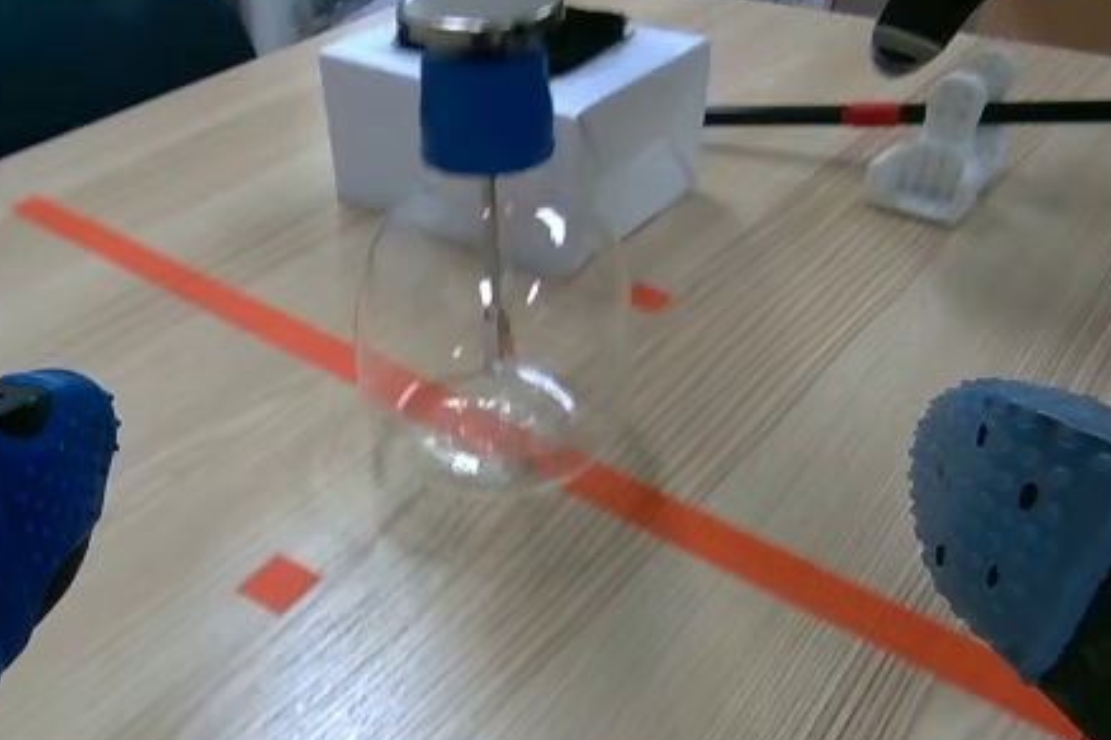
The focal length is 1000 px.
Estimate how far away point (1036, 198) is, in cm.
49.4
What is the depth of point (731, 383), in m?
0.389
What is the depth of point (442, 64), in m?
0.273
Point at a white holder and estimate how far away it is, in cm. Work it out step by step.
Location: (929, 176)
Edges: (899, 212), (1013, 75)
Size in the image = √((1013 - 899)² + (212 - 75)²) = 178 px
Real size ≈ 9.2 cm
Distance = focal length · real size / size in the image = 1000 · 9.2 / 178 = 51.7 cm
